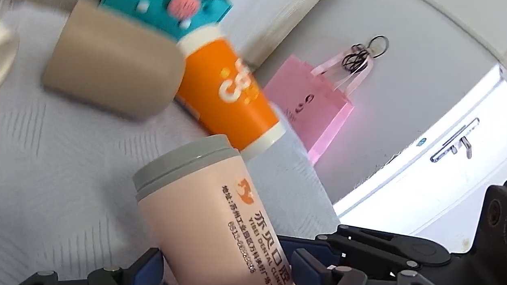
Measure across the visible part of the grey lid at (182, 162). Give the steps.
Real size ≈ 4.9 cm
Edges: (135, 184), (228, 142)
Apparent size = √((228 - 135)² + (184 - 142)²) = 102 px
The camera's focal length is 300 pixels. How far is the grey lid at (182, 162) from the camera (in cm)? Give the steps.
Distance from the camera = focal length · real size / apparent size = 300 · 4.9 / 102 = 14.4 cm
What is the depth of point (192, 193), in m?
0.130
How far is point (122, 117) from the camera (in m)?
0.245
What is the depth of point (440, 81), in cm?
64.3
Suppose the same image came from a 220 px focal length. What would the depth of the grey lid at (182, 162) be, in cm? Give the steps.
Distance from the camera = focal length · real size / apparent size = 220 · 4.9 / 102 = 10.6 cm
